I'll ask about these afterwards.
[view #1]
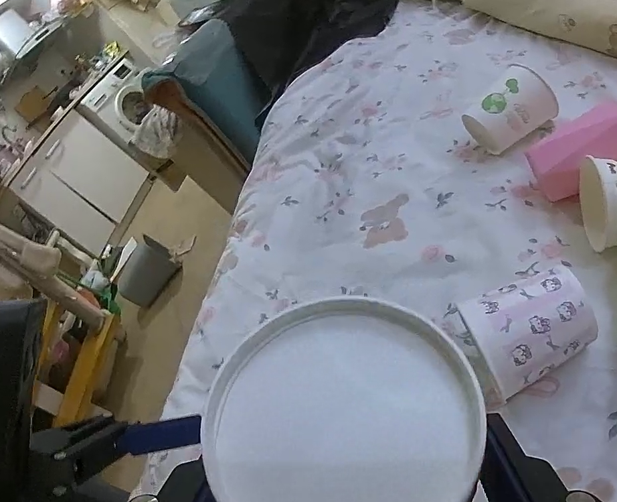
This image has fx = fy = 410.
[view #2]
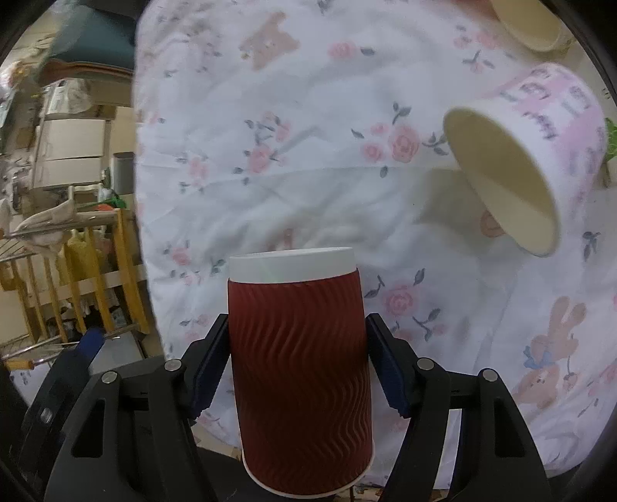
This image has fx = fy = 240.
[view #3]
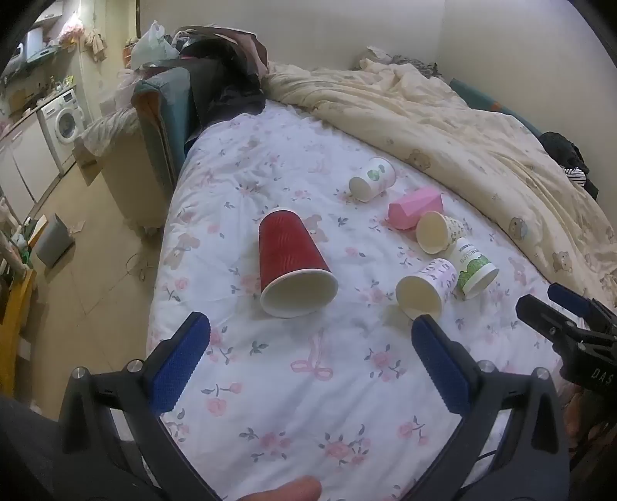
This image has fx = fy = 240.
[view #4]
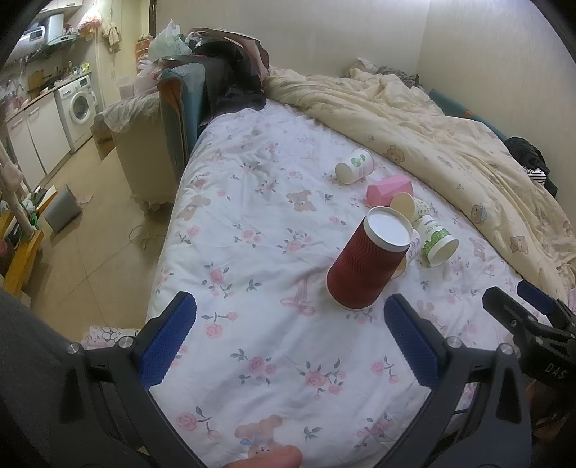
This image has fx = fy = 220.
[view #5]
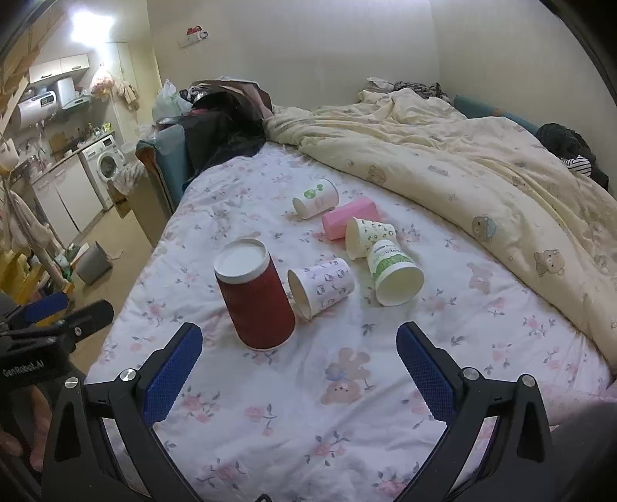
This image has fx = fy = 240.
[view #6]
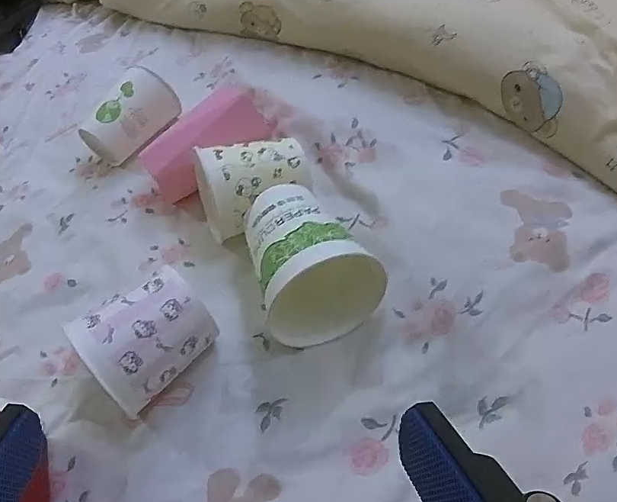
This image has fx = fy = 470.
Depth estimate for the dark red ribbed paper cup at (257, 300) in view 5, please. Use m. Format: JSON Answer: {"estimate_m": 0.235}
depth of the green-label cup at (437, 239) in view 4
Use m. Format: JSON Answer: {"estimate_m": 0.321}
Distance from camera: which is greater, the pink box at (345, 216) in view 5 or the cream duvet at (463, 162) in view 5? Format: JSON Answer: {"estimate": "cream duvet"}
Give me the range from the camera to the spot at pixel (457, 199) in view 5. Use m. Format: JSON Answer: {"estimate_m": 0.367}
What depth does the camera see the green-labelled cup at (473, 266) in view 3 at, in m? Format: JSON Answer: {"estimate_m": 0.289}
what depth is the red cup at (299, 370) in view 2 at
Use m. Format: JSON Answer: {"estimate_m": 0.083}
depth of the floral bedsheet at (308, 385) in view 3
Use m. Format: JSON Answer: {"estimate_m": 0.219}
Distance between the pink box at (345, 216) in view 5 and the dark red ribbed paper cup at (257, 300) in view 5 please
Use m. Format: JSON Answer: {"estimate_m": 0.239}
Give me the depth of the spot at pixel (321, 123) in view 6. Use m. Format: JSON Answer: {"estimate_m": 0.369}
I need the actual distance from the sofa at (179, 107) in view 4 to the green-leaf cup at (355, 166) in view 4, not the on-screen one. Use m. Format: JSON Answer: {"estimate_m": 0.421}
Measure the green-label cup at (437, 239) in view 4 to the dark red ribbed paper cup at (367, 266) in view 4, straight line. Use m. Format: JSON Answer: {"estimate_m": 0.195}
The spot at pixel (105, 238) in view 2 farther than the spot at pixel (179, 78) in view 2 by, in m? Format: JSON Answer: {"estimate_m": 1.285}
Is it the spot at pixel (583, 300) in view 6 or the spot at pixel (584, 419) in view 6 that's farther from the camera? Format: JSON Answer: {"estimate": "spot at pixel (583, 300) in view 6"}
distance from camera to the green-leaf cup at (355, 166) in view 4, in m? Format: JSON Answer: {"estimate_m": 0.446}
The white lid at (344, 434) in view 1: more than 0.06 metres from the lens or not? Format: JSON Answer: {"estimate": true}
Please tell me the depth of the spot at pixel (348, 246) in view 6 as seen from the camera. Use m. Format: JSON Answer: {"estimate_m": 0.243}
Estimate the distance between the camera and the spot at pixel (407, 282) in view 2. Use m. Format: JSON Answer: {"estimate_m": 0.122}
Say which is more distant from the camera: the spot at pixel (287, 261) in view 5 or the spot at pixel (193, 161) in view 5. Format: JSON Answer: {"estimate": "spot at pixel (193, 161) in view 5"}
